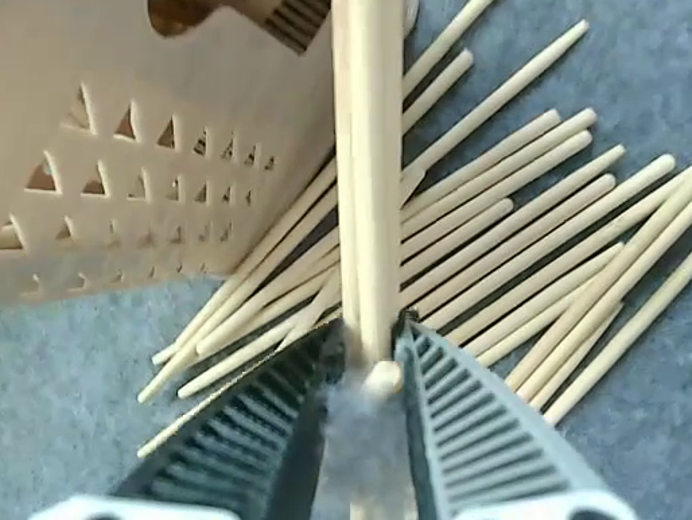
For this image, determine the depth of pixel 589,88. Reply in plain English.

Close to 21.3 centimetres.

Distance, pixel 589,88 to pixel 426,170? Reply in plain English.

They're about 6.5 centimetres apart.

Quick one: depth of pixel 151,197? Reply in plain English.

The depth is 16.9 centimetres.

